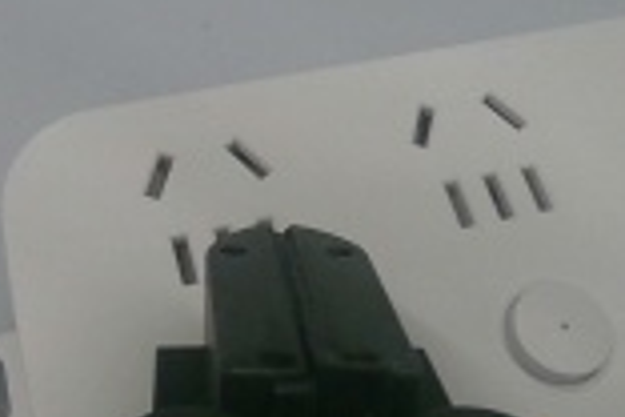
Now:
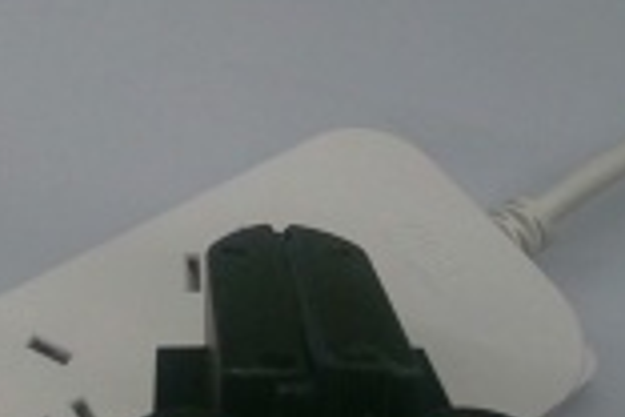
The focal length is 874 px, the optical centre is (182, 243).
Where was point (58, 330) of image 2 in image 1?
out of view
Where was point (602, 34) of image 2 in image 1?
out of view
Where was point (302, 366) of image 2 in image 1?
on the gripper
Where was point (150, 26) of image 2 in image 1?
out of view
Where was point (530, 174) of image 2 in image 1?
out of view
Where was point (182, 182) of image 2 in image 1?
out of view
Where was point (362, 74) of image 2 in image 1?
out of view
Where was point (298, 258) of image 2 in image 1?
on the gripper
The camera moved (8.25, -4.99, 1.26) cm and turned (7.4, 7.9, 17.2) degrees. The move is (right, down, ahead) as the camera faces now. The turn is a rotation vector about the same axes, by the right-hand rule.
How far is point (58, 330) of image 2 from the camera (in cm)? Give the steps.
Same point in image 1: out of view, so can't triangulate
Depth ≈ 14.6 cm
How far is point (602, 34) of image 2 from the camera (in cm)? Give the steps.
Same point in image 1: out of view, so can't triangulate
Depth ≈ 23.1 cm
